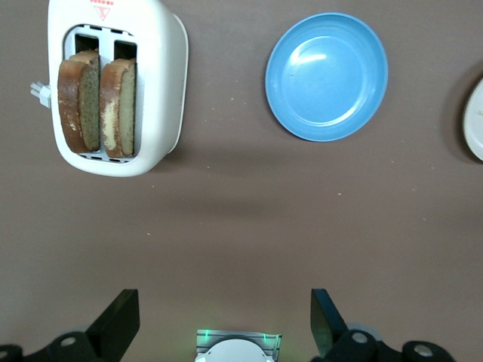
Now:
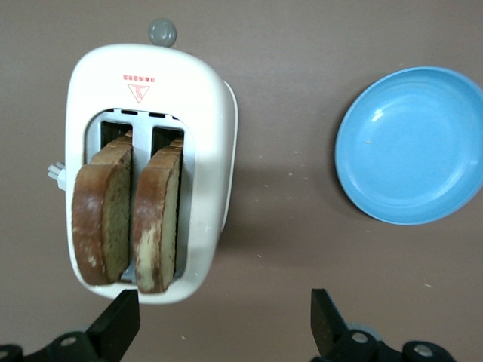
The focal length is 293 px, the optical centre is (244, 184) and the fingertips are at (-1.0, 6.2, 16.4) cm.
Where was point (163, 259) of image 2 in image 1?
[122, 130]
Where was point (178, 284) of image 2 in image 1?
[135, 160]
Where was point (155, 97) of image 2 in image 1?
[115, 17]
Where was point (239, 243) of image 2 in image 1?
[192, 157]
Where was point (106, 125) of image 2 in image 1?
[79, 40]
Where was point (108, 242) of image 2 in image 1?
[83, 117]
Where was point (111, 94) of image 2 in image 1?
[81, 12]
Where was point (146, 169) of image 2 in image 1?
[107, 64]
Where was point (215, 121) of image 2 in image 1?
[159, 38]
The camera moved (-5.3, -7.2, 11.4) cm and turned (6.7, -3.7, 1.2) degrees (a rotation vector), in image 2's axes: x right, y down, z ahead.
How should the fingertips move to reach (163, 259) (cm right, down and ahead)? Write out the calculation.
In image 1: (122, 130)
Lens distortion: small
With the camera's turn undone = (122, 130) rotated by (-6.7, 3.7, -1.2) degrees = (144, 168)
Disparity in y = 168 − 259 = -91 px
Pixels from centre = 168 − 184 = -16 px
Depth = (focal length × move down − pixels from centre × move ahead) / disparity = (293 × (-7.2) − (-16) × 11.4) / (-91) = (-2109.6 − (-182.4)) / (-91) = -1927.2 / (-91) = 21.2 cm
Right of the camera = (x − centre x) × depth / focal length = (163 − 244) × 21.2 / 293 = -5.9 cm
Down from the camera = (y − centre y) × depth / focal length = (259 − 184) × 21.2 / 293 = 5.4 cm
Offset = (right, down, depth) − fingertips = (-5.9, 5.4, 21.2) − (-1.0, 6.2, 16.4) = (-4.9, -0.8, 4.8) cm
Between the fingers? no
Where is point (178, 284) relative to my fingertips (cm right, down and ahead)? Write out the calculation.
In image 1: (135, 160)
Lens distortion: small
With the camera's turn undone = (135, 160) rotated by (-6.7, 3.7, -1.2) degrees = (156, 197)
Disparity in y = 197 − 284 = -87 px
Pixels from centre = 197 − 184 = 13 px
Depth = (focal length × move down − pixels from centre × move ahead) / disparity = (293 × (-7.2) − 13 × 11.4) / (-87) = (-2109.6 − 148.2) / (-87) = -2257.8 / (-87) = 26.0 cm
Right of the camera = (x − centre x) × depth / focal length = (178 − 244) × 26.0 / 293 = -5.9 cm
Down from the camera = (y − centre y) × depth / focal length = (284 − 184) × 26.0 / 293 = 8.9 cm
Offset = (right, down, depth) − fingertips = (-5.9, 8.9, 26.0) − (-1.0, 6.2, 16.4) = (-4.9, 2.7, 9.6) cm
Between the fingers? no
